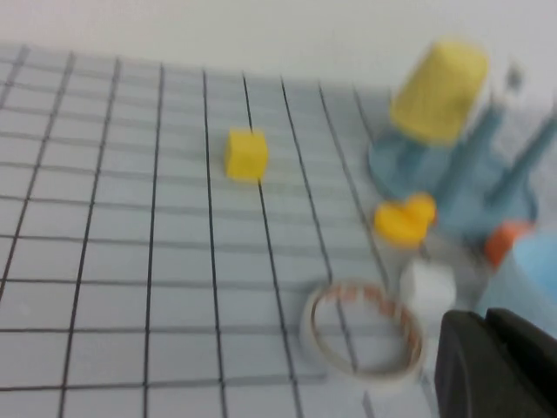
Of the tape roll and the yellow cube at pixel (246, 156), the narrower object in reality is the yellow cube.
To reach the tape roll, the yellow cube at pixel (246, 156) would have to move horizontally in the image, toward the right.
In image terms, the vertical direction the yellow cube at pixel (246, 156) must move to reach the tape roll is down.
